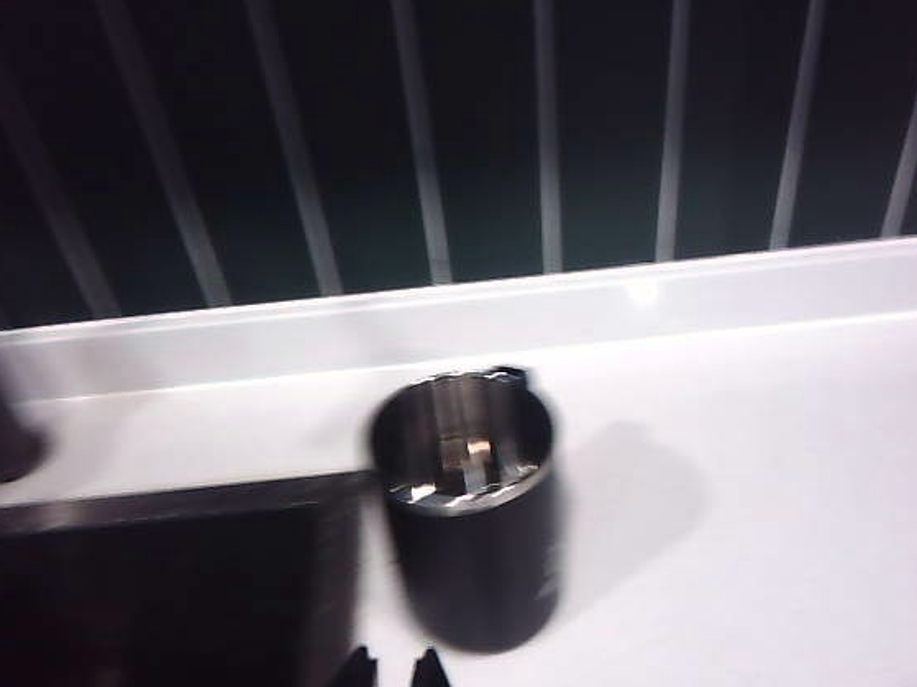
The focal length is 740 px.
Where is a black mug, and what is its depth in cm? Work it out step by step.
Position in the image: (460, 440)
Edge pixels: (454, 374), (487, 649)
Apparent span = sqrt((487 - 454)^2 + (649 - 374)^2) = 277 px
Actual span: about 12.9 cm
Depth = focal length * actual span / apparent span = 740 * 12.9 / 277 = 34.5 cm
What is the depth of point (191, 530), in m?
0.438
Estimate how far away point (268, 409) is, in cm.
51.3
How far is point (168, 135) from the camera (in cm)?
44.4
